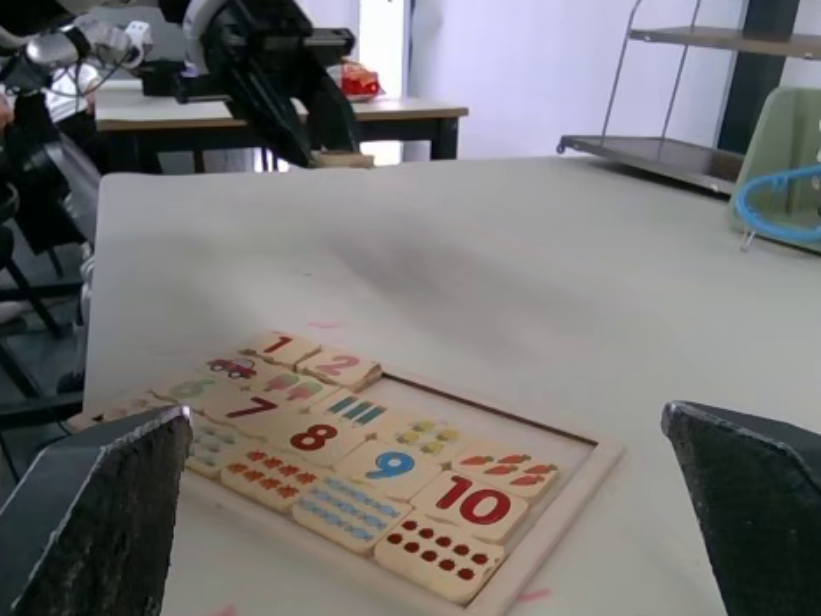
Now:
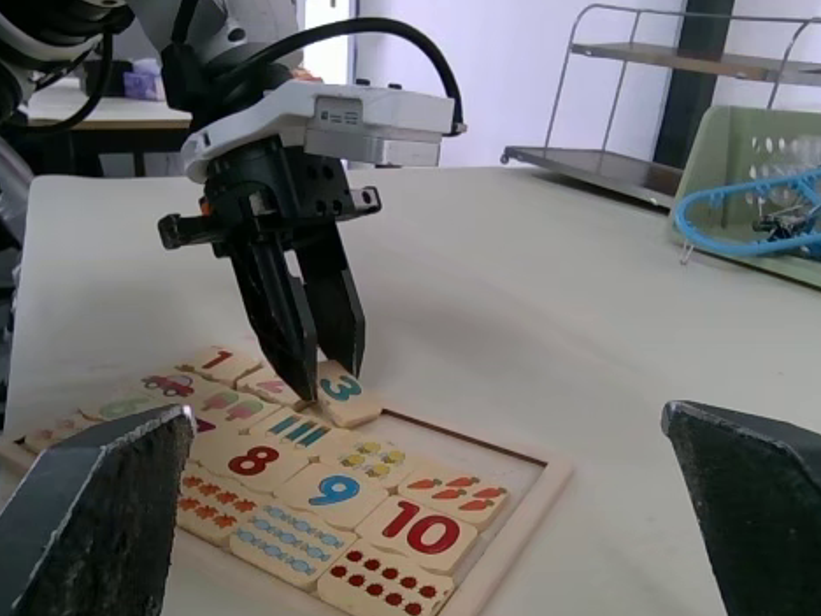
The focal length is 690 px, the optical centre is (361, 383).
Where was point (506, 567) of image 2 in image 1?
[556, 539]
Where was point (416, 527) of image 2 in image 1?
[469, 500]
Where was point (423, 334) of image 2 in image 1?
[477, 320]
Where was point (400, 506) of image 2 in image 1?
[454, 480]
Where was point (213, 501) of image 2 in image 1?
[276, 473]
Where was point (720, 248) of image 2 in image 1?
[782, 234]
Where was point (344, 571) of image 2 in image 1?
[400, 538]
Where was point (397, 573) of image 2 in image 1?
[450, 541]
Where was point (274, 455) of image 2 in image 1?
[333, 432]
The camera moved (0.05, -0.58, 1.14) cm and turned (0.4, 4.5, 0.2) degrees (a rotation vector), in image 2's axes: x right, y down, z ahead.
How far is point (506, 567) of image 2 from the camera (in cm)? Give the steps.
In image 1: (556, 539)
Lens distortion: small
With the camera's turn undone = (556, 539) rotated by (-0.4, -4.5, -0.2) degrees = (499, 541)
Disparity in y = 541 − 567 = -26 px
Pixels from centre = 541 − 383 = 158 px
Depth = (focal length × move down − pixels from centre × move ahead) / disparity = (690 × (-0.58) − 158 × 1.14) / (-26) = (-400.2 − 180.12) / (-26) = -580.32 / (-26) = 22.3 cm
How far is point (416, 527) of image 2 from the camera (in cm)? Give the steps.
In image 1: (469, 500)
Lens distortion: small
With the camera's turn undone = (469, 500) rotated by (-0.4, -4.5, -0.2) degrees = (415, 504)
Disparity in y = 504 − 527 = -23 px
Pixels from centre = 504 − 383 = 121 px
Depth = (focal length × move down − pixels from centre × move ahead) / disparity = (690 × (-0.58) − 121 × 1.14) / (-23) = (-400.2 − 137.94) / (-23) = -538.14 / (-23) = 23.4 cm
